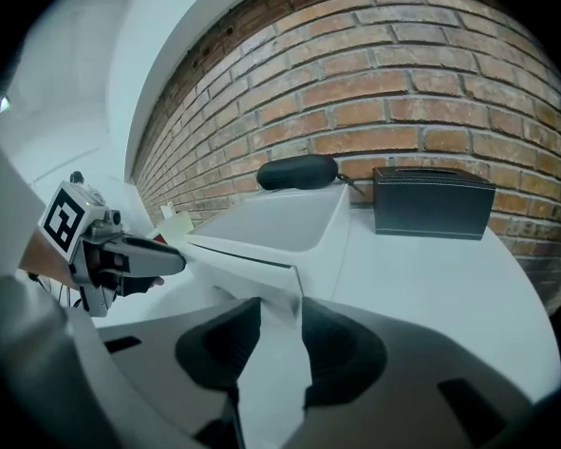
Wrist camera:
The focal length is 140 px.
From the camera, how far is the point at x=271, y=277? Approx. 0.113 meters.
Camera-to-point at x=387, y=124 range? Approx. 0.214 meters.
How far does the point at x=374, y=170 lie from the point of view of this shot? Approx. 0.253 meters.
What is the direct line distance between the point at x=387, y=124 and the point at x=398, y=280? Approx. 0.288 meters.
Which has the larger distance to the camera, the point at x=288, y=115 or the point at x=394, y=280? The point at x=288, y=115.
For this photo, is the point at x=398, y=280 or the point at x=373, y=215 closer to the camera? The point at x=398, y=280.
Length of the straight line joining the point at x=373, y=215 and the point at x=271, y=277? Approx. 0.273 meters.
